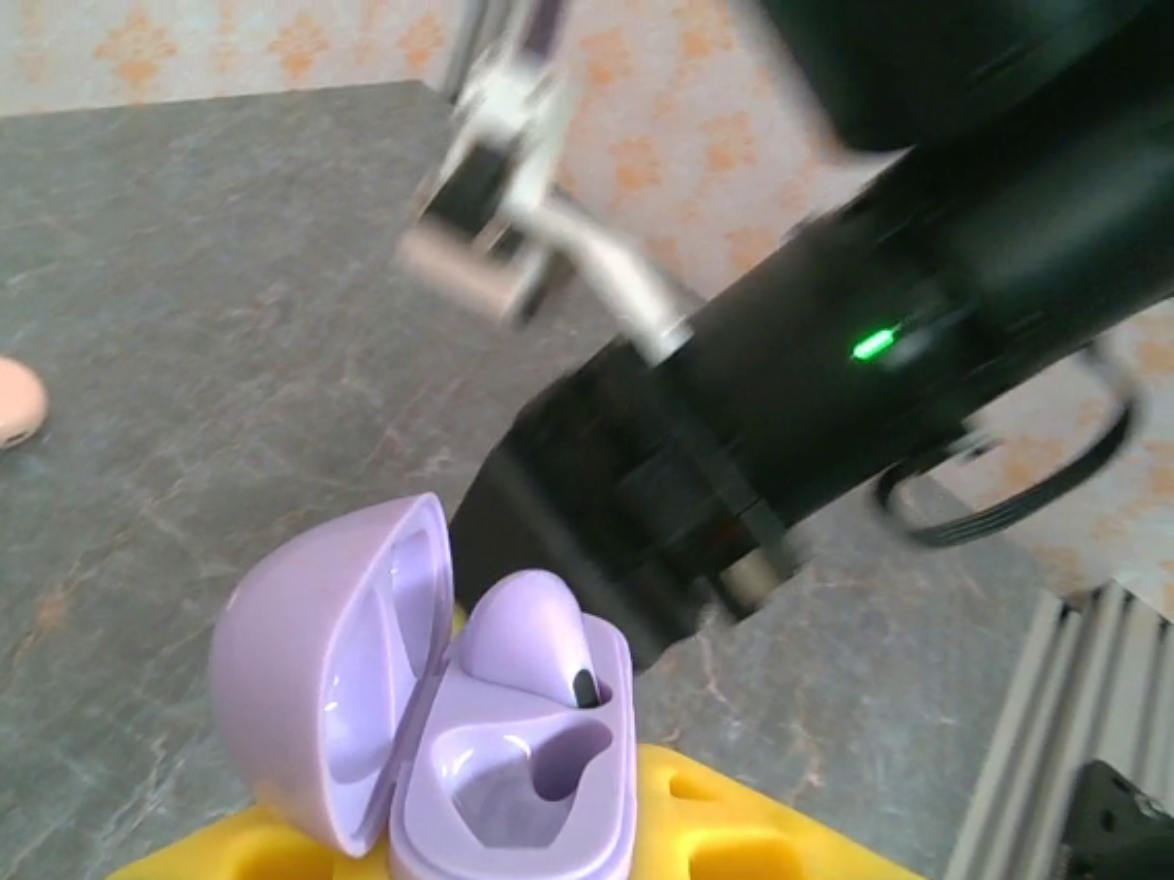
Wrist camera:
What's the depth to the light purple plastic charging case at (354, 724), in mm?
69 millimetres
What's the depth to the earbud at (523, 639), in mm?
80 millimetres
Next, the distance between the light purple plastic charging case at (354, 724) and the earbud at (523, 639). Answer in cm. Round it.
2 centimetres
